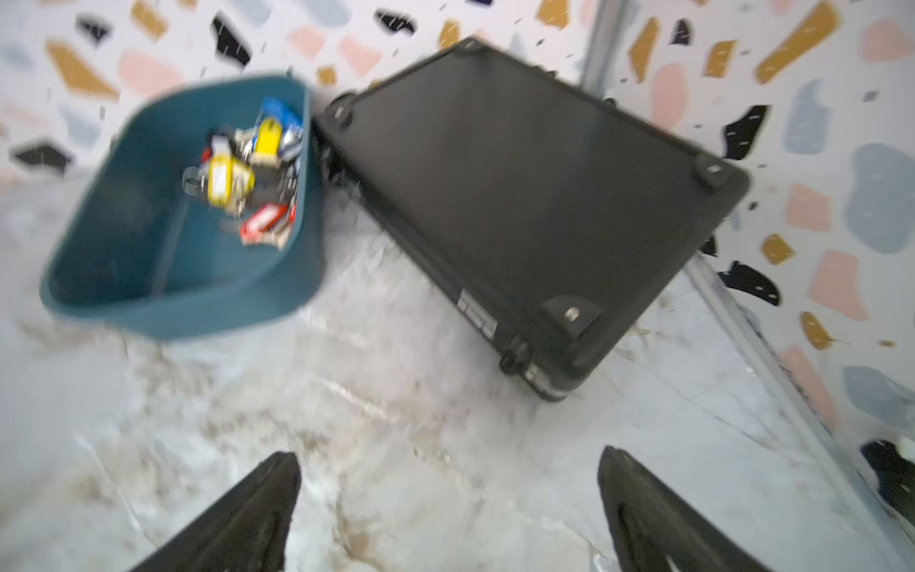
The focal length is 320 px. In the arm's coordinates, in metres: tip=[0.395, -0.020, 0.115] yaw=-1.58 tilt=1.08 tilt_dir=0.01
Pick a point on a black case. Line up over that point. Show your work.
Black case: pixel (551, 207)
Spot straight below the gripper: (459, 498)
Offset right in the picture ≈ 0.063 m
Offset up in the picture ≈ 0.149 m
Picture right, in the arm's axes = (cos(yaw), sin(yaw)) = (cos(-1.58), sin(-1.58)) = (-0.009, -1.000)
Picture up, in the arm's axes = (-sin(yaw), cos(yaw)) = (1.000, -0.009)
Move = offset right × picture right + offset up × picture up = 0.063 × (-0.009, -1.000) + 0.149 × (1.000, -0.009) = (0.148, -0.064) m
Goal = tip + move = (0.395, -0.020) + (0.148, -0.064) = (0.543, -0.084) m
Length of the move = √(0.148² + (-0.064)²) = 0.161 m
Lined up to begin with (within 0.02 m)? 0.161 ≥ 0.02, so no
